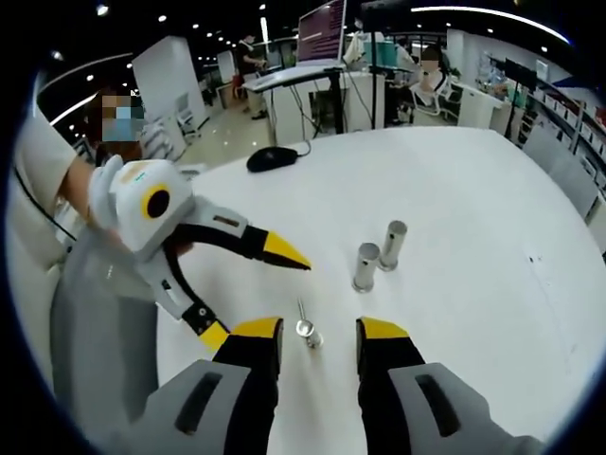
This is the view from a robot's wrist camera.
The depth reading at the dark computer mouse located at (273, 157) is 15.1in.
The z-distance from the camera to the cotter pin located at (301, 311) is 7.9in.
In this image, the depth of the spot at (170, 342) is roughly 7.1in.
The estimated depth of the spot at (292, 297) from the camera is 8.5in.
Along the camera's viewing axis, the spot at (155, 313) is 8.4in out.
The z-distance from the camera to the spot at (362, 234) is 10.3in.
